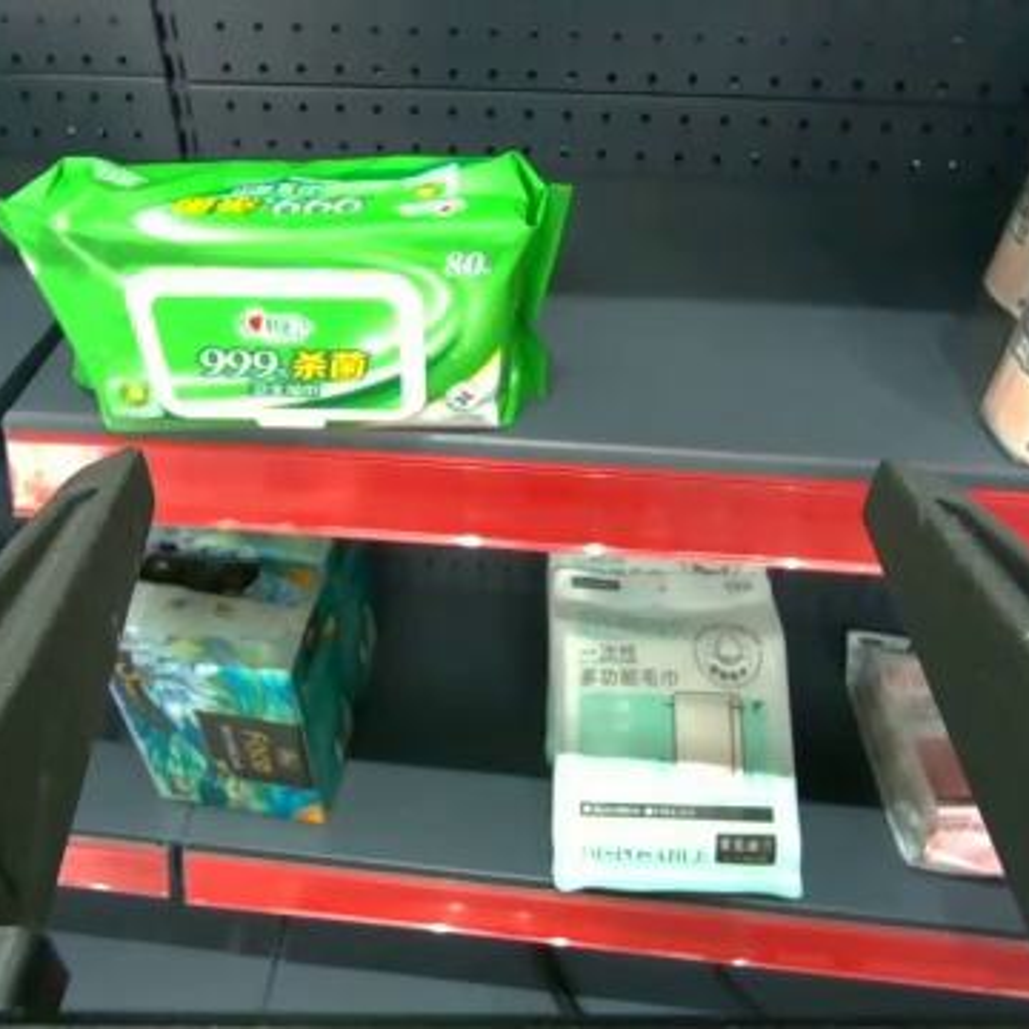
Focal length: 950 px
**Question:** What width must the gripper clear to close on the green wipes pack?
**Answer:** 4.2 inches

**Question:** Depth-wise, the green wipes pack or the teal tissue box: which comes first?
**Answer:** The green wipes pack

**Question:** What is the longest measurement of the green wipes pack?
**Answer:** 7.7 inches

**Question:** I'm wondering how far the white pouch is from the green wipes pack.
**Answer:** 18.0 inches

